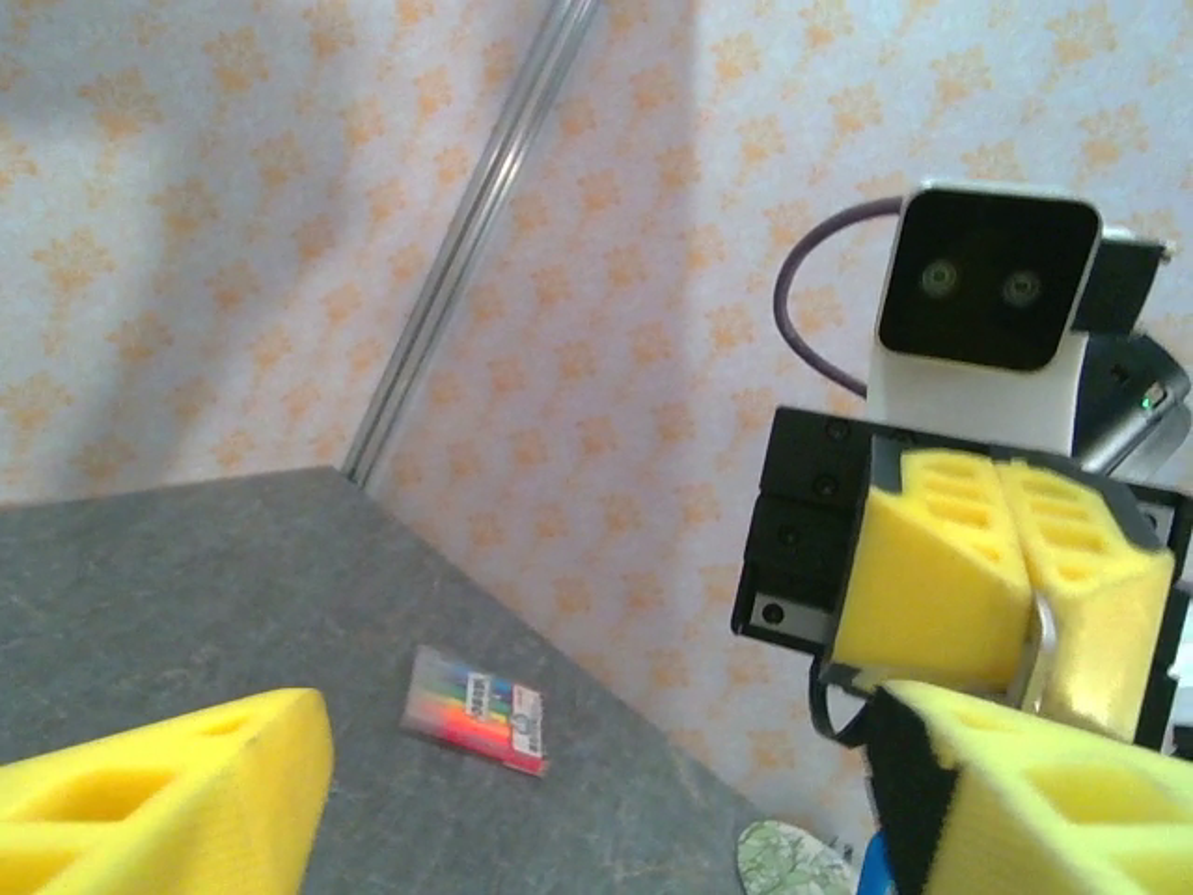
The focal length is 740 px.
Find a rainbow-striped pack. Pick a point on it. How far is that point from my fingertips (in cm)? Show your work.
Where the fingertips would meet: at (596, 720), depth ~ 9.4 cm
Rainbow-striped pack: at (466, 707), depth ~ 64.8 cm
Forward = object depth - fingertip depth = 64.8 - 9.4 = 55.4 cm
Right of the fingertips ~ -10.8 cm
Down from the fingertips ~ 19.4 cm
Total distance = sqrt(forward**2 + right**2 + down**2) = sqrt(55.4**2 + (-10.8)**2 + 19.4**2) = 59.7 cm
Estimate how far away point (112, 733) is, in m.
0.482
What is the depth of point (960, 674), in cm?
11.5
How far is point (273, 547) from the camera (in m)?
0.743
